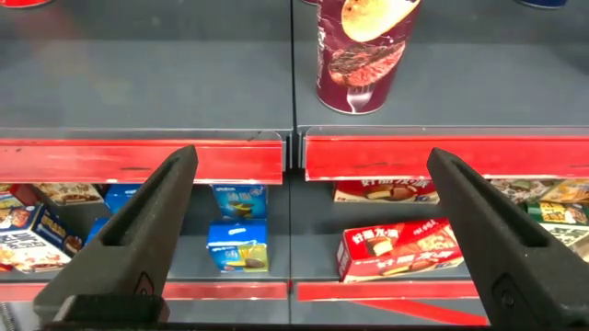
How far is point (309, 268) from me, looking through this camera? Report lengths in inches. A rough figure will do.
Depth: 22 inches.

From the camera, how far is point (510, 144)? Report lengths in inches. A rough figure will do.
Approximately 10 inches.

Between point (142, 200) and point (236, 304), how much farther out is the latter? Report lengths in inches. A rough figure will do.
About 19 inches.

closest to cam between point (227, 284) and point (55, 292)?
That's point (55, 292).

